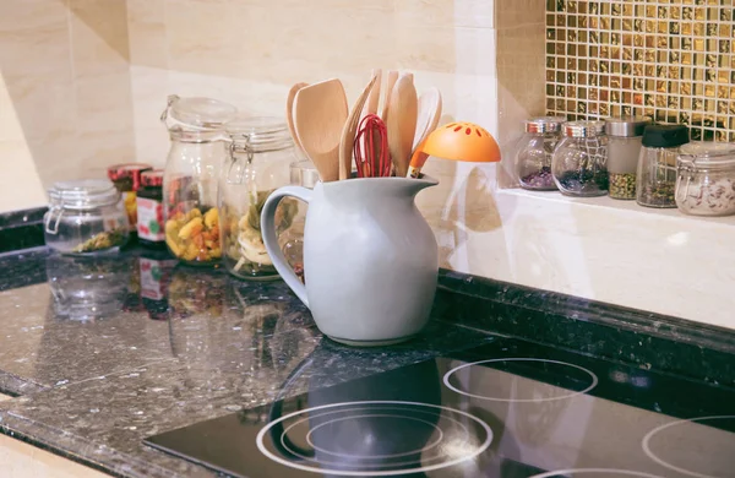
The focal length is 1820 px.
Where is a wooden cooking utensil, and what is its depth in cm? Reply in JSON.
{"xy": [352, 131], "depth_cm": 213.9}
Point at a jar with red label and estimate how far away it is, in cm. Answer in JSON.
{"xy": [151, 210], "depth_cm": 265.4}
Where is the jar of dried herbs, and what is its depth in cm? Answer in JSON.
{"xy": [252, 191], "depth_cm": 244.2}
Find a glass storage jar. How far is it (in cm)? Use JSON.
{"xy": [194, 177], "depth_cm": 257.2}
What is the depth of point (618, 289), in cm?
211.4
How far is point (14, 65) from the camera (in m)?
2.673
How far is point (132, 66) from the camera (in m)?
2.808
